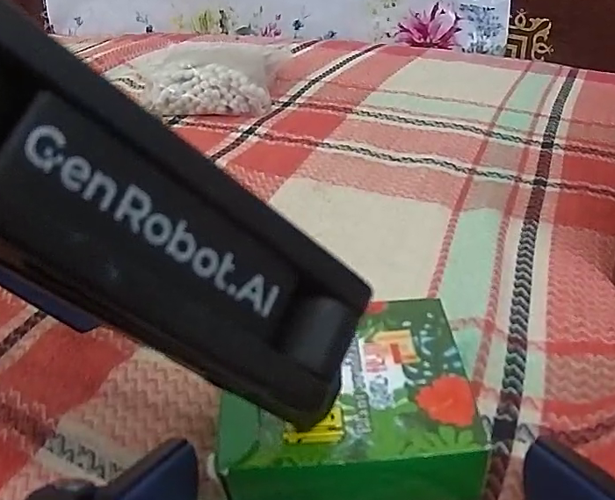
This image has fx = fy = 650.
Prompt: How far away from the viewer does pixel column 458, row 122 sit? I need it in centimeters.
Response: 34.5

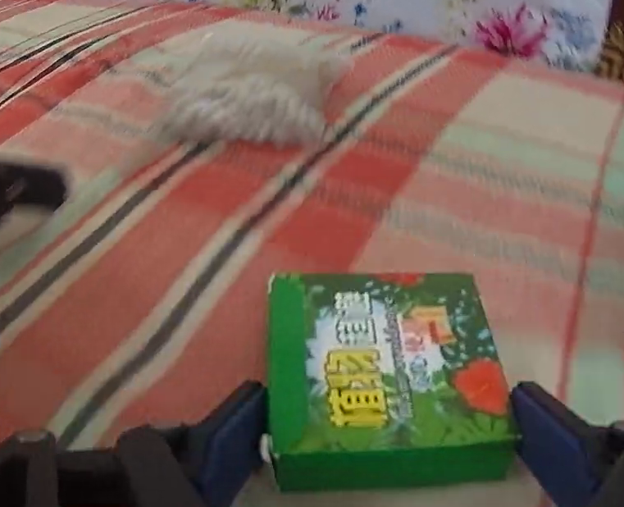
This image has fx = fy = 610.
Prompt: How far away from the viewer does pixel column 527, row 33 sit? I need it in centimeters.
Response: 37.7

